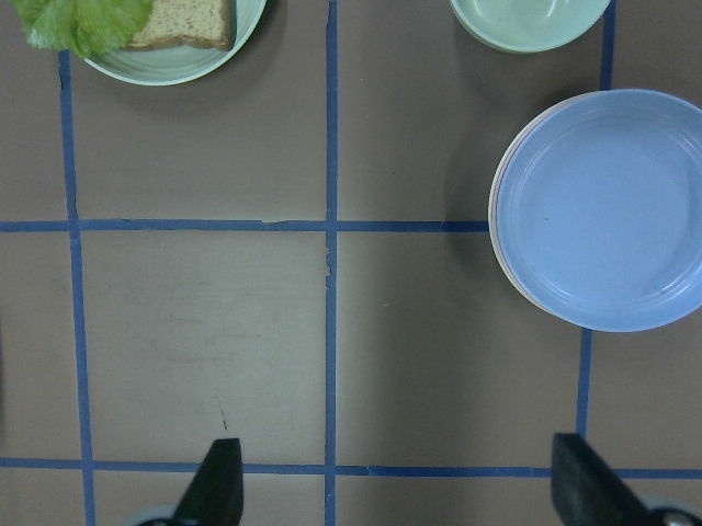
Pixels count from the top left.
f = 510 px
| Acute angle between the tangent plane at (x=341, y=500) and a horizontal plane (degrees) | 0 |
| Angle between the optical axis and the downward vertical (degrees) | 7 |
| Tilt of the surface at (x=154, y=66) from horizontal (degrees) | 12 |
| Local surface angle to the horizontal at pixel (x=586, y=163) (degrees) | 6 |
